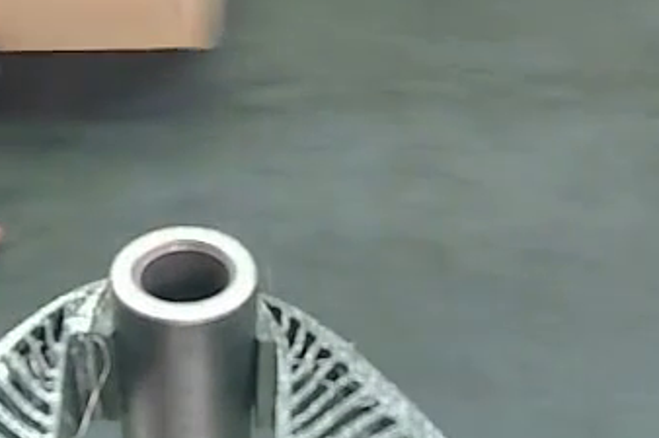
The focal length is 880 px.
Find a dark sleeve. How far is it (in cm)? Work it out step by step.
Pixel: (184, 384)
Edges: (116, 366), (258, 366)
Size in pixels = 258 - 116 = 142 px
Real size ≈ 1.9 cm
Distance = focal length × real size / size in pixels = 880 × 1.9 / 142 = 11.8 cm
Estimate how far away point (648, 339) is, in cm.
22.7
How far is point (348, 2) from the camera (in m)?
0.283
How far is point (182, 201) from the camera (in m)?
0.264
